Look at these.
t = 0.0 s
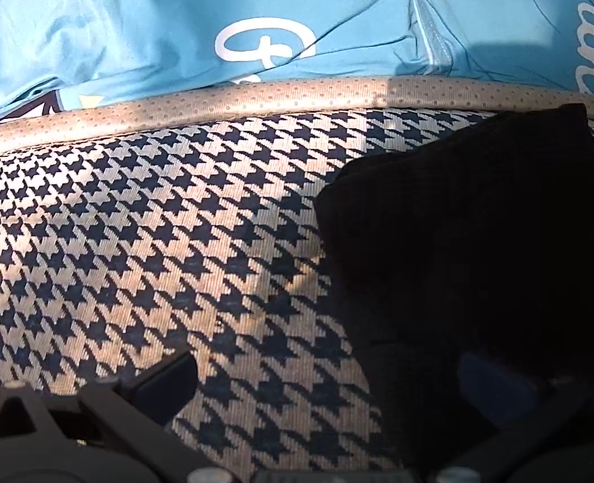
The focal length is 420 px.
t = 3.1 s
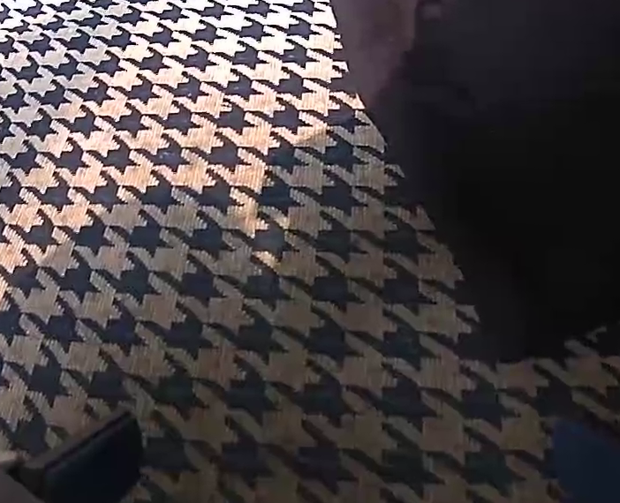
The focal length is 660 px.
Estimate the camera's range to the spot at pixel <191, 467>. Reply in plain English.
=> 194 millimeters, roughly.
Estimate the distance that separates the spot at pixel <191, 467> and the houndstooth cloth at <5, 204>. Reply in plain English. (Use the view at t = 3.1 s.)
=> Around 156 millimeters.
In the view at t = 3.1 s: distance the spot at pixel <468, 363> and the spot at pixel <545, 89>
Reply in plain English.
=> approx 121 millimeters
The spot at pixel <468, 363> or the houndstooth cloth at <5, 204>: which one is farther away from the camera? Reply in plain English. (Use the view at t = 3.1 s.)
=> That would be the houndstooth cloth at <5, 204>.
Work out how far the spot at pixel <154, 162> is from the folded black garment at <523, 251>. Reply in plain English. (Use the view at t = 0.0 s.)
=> roughly 242 millimeters
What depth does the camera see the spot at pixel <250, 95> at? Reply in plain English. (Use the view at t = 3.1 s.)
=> Roughly 300 millimeters.
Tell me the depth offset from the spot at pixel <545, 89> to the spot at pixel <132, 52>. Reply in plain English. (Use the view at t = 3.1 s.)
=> The gap is 78 millimeters.
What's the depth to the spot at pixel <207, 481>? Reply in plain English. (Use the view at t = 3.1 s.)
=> Estimated at 190 millimeters.
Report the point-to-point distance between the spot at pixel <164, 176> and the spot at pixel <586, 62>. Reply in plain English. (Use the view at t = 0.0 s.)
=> Just about 361 millimeters.
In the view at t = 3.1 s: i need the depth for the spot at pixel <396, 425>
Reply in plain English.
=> That's 198 millimeters.
